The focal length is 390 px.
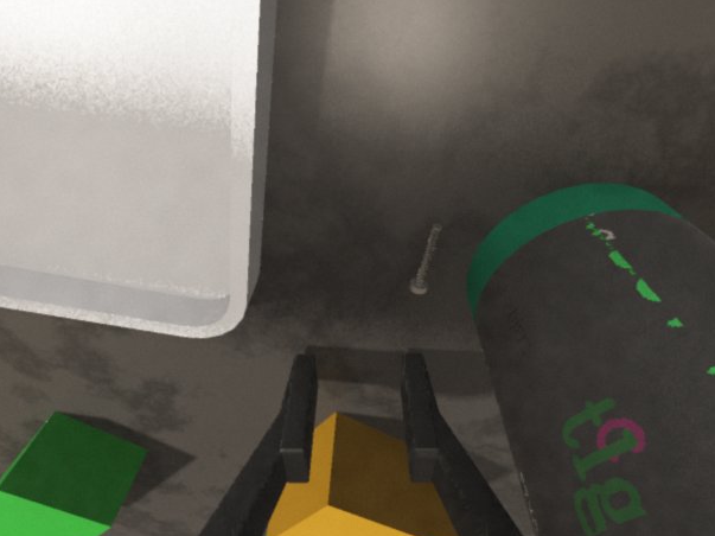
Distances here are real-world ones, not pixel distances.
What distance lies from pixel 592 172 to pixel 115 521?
1.054 ft

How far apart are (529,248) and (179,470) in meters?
0.21

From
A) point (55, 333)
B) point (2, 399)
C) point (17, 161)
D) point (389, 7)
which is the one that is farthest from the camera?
point (2, 399)

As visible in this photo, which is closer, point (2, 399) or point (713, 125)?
point (713, 125)

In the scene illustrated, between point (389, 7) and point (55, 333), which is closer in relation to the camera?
point (389, 7)

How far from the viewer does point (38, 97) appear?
95mm

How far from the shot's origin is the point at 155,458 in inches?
7.97

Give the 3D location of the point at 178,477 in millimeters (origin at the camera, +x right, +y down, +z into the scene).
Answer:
(-97, 113, 214)

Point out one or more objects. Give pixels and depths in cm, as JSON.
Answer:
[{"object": "bolt", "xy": [426, 261], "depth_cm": 11.8}, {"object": "tray", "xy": [125, 147], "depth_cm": 10.1}, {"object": "block", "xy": [359, 496], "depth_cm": 15.2}]

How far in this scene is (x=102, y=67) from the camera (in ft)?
0.29

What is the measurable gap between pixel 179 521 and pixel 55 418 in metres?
0.12

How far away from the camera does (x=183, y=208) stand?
0.11m

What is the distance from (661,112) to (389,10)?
0.227 ft

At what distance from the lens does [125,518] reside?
0.25 meters

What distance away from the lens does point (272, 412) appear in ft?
0.57

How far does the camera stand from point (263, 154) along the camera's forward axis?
0.327 ft

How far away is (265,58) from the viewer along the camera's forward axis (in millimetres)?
82

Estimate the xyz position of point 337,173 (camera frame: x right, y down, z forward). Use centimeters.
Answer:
(-0.5, -2.6, 10.6)
